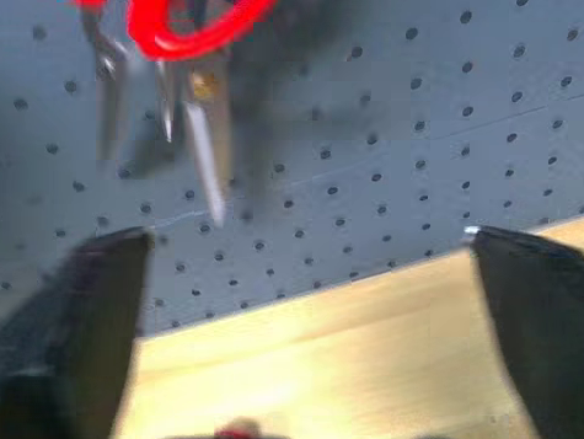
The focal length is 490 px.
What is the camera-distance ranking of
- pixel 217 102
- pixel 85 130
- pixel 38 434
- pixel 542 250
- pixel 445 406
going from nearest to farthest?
pixel 38 434
pixel 542 250
pixel 217 102
pixel 85 130
pixel 445 406

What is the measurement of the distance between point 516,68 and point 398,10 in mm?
66

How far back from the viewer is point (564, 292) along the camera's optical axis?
3.00 inches

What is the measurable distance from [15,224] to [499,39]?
0.823 ft

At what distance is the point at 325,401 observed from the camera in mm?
262

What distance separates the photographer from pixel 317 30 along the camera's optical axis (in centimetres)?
19.5

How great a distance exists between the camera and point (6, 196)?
233 mm

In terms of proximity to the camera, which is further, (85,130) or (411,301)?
(411,301)

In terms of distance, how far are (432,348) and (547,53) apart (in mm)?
158

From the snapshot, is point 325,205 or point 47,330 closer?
point 47,330

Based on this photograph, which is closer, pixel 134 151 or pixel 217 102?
pixel 217 102

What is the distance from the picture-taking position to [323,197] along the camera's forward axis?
256 millimetres

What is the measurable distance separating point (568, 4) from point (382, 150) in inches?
3.90

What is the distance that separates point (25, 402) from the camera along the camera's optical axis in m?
0.062

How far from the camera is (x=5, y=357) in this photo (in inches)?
2.48

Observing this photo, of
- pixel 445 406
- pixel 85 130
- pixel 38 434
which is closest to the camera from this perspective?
pixel 38 434

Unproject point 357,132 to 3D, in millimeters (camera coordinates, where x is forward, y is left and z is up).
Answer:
(231, -31, 42)

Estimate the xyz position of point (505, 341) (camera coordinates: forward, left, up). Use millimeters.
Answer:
(95, -41, -23)

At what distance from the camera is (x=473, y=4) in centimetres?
19.7

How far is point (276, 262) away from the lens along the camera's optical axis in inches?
11.26

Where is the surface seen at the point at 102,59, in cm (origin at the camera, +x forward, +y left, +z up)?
(18.8, 7.6, 6.4)

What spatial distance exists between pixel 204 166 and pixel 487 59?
0.134 m

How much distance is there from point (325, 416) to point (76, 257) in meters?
0.207
